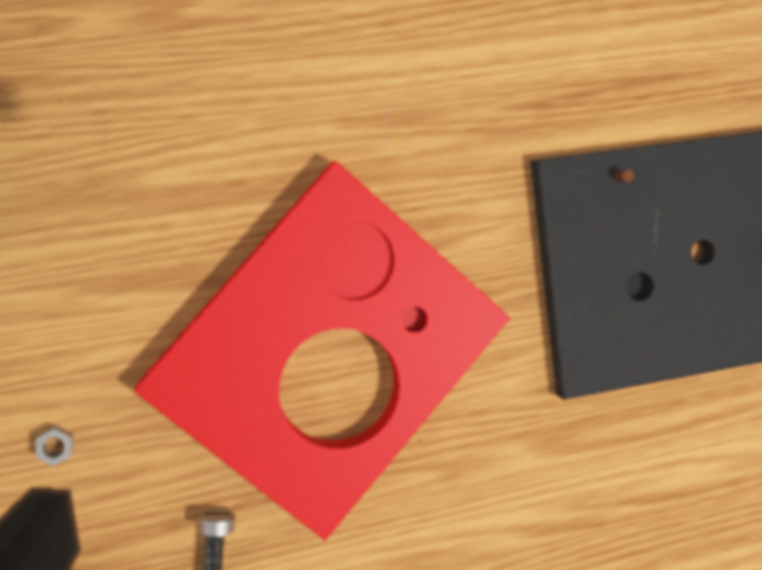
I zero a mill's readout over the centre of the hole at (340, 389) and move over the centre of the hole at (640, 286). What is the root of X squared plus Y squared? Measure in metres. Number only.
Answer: 0.140
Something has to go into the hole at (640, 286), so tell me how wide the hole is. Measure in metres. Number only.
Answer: 0.013
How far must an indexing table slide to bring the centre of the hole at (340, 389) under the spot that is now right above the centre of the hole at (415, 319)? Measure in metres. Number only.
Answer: 0.042
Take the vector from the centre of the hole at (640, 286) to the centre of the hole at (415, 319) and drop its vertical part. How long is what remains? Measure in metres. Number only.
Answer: 0.104
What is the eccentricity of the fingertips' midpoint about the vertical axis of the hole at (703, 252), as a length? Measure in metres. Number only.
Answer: 0.184
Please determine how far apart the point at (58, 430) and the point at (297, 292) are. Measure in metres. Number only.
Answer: 0.107
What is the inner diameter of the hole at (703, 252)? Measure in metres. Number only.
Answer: 0.012
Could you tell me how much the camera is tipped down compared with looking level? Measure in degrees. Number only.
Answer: 77
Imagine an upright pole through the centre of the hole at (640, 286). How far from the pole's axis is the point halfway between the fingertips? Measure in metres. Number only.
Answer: 0.152
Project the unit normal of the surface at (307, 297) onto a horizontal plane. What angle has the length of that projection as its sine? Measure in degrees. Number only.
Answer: 0
